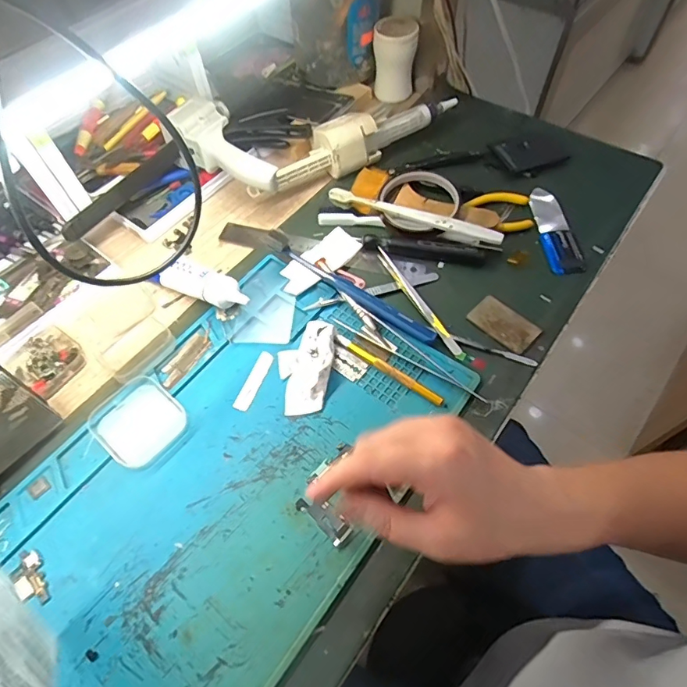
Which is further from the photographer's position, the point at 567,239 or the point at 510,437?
the point at 510,437

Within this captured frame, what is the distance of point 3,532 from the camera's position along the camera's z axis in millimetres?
352

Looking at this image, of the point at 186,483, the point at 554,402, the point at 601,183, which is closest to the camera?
the point at 186,483

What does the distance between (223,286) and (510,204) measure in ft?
1.051

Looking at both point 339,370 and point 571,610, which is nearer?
point 339,370

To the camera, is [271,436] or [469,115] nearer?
[271,436]

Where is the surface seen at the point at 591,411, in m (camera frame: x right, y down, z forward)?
(0.748, 0.206, 1.408)

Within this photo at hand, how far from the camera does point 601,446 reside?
1161 millimetres

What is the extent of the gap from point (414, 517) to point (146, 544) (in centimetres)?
21.3

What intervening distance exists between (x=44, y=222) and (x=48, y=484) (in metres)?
0.289

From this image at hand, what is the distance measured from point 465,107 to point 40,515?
25.06 inches

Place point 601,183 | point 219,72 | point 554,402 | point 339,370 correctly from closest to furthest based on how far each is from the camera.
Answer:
point 339,370, point 601,183, point 219,72, point 554,402

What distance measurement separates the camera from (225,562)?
0.339 metres

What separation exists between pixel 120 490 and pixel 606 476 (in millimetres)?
357

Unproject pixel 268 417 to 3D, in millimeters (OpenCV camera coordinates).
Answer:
(-64, 63, 396)

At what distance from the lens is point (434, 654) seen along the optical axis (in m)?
0.505

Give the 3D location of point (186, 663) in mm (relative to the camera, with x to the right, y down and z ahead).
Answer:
(-104, 211, 308)

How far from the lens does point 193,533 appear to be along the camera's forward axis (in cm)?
35.1

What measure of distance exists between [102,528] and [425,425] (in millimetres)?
261

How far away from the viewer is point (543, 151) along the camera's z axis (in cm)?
59.7

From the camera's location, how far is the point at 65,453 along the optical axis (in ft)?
1.263

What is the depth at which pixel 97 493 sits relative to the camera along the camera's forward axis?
1.208 feet

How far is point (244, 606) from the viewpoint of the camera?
0.323 m
